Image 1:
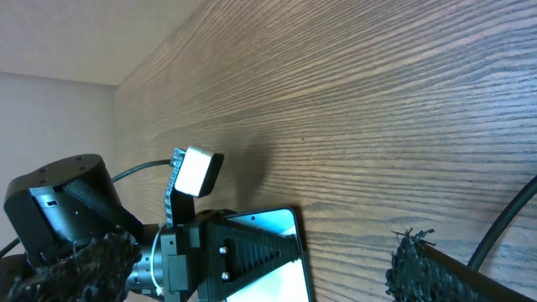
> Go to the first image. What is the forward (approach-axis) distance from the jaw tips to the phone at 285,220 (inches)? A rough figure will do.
5
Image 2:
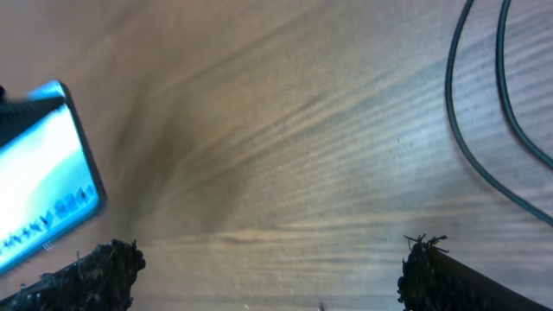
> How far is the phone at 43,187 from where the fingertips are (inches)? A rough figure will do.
7
